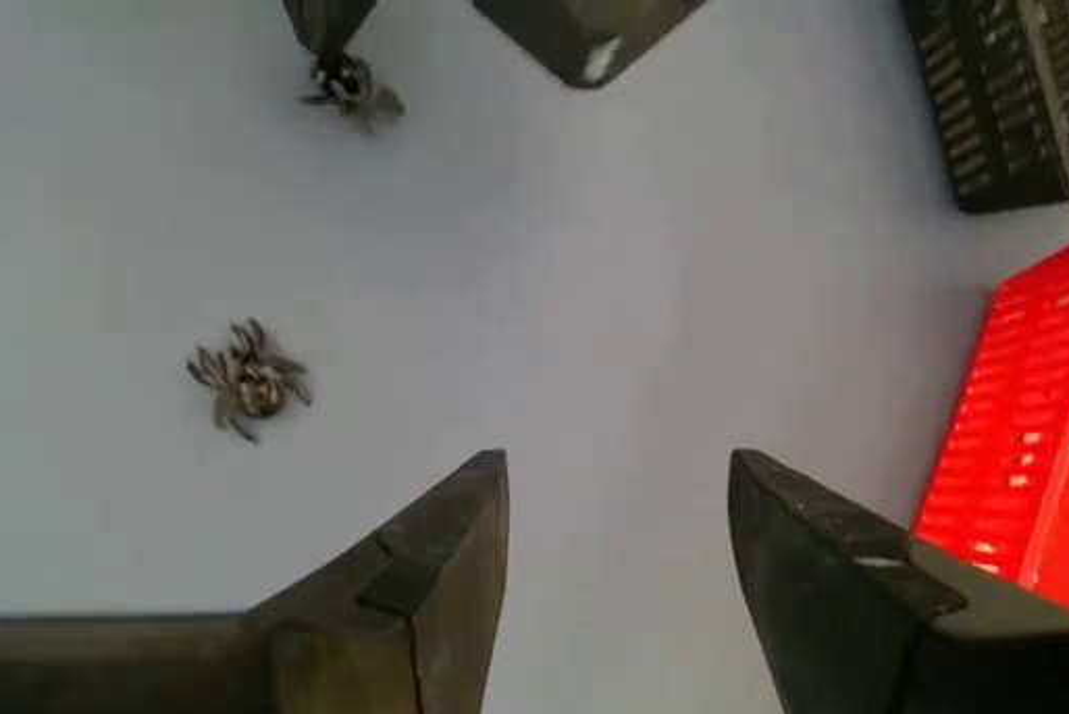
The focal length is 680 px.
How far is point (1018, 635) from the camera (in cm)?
5.1
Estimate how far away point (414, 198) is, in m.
0.21
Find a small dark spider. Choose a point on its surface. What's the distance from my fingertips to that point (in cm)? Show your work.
Where the fingertips would meet: pixel (623, 489), depth: about 10.9 cm
Small dark spider: pixel (252, 375), depth: about 19.0 cm
Forward = object depth - fingertip depth = 19.0 - 10.9 = 8.1 cm
Right of the fingertips: about -9.7 cm
Down from the fingertips: about -1.8 cm
Straight-line distance = sqrt(forward^2 + right^2 + down^2) = sqrt(8.1^2 + (-9.7)^2 + (-1.8)^2) = 12.8 cm
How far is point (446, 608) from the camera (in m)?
0.07
